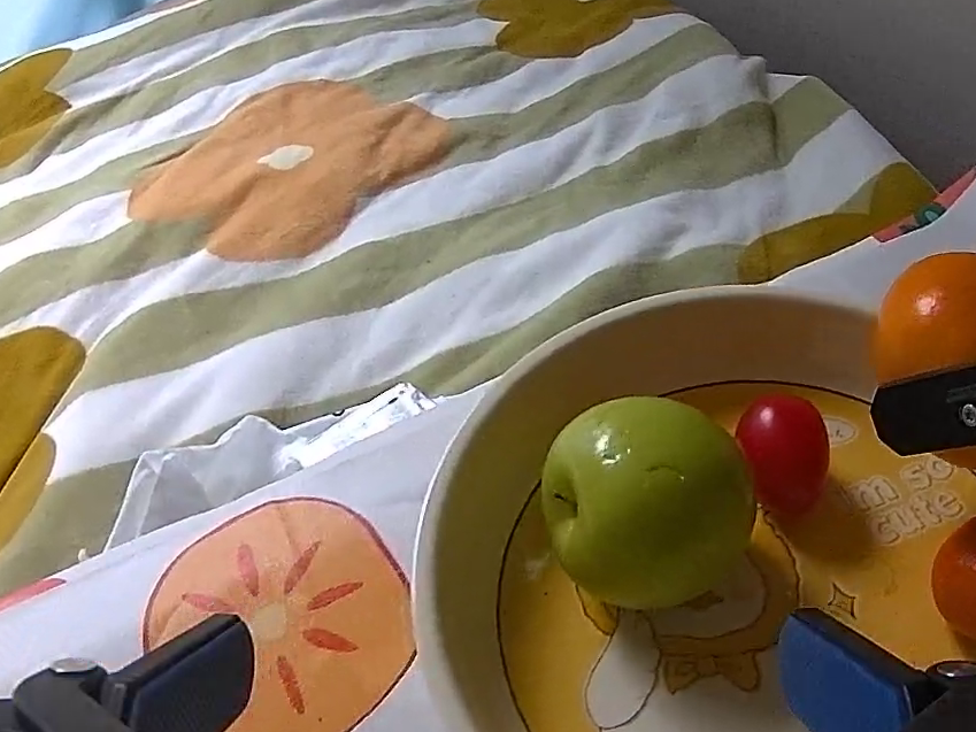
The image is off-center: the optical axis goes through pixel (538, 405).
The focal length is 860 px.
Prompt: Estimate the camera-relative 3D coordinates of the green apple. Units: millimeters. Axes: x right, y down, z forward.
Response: (32, 18, 205)

